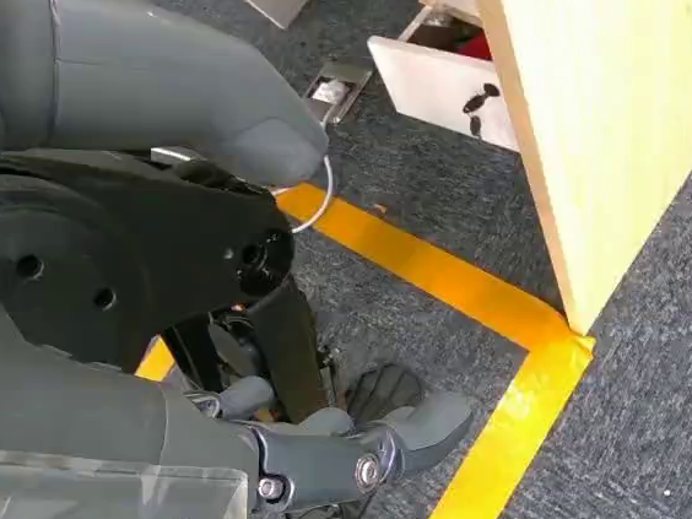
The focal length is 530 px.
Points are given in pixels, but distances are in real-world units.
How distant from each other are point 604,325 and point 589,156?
0.305 meters

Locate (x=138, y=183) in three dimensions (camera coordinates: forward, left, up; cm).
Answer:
(26.0, 10.3, 3.7)

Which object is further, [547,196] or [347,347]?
[347,347]

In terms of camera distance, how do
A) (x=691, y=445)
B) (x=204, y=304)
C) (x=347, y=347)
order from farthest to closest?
1. (x=347, y=347)
2. (x=691, y=445)
3. (x=204, y=304)

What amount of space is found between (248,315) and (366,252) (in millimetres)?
432

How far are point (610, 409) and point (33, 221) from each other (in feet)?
1.917

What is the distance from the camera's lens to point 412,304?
0.727 metres

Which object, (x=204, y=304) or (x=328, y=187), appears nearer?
(x=204, y=304)

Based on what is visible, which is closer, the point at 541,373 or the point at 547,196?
the point at 547,196

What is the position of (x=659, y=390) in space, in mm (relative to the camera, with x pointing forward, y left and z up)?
(566, -332, -140)

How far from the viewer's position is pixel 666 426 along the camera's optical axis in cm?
54.9

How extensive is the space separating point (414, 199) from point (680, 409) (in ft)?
1.407

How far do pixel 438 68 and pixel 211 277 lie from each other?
52.0 centimetres

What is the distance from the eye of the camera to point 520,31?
9.82 inches

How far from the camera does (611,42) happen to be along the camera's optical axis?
0.328 meters

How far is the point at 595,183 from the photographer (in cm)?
42.0

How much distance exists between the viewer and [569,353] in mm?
619

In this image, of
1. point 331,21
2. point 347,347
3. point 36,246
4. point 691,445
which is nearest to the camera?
point 36,246

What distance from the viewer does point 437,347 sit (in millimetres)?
685

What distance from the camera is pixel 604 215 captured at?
471 mm

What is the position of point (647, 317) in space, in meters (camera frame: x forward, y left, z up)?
(0.602, -0.338, -0.065)

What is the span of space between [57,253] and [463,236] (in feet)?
2.017

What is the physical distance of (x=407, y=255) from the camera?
0.764 meters
